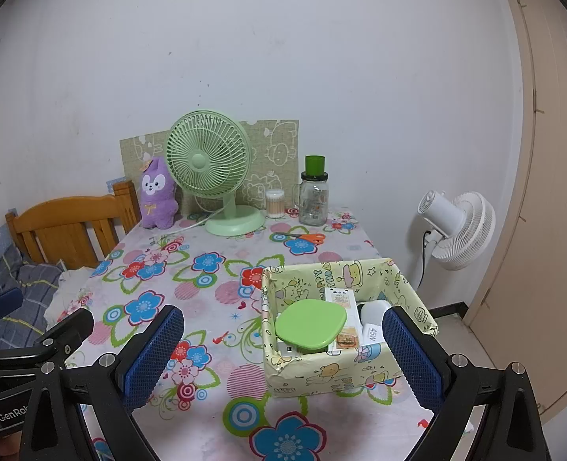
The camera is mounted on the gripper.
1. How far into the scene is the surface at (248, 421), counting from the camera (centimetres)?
about 22.1 centimetres
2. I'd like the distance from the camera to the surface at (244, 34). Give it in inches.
about 21.3 inches
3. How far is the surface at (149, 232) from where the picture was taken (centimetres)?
about 66.6 centimetres
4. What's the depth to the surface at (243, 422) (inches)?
about 8.6 inches
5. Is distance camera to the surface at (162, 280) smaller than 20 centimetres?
no
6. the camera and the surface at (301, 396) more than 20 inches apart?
no
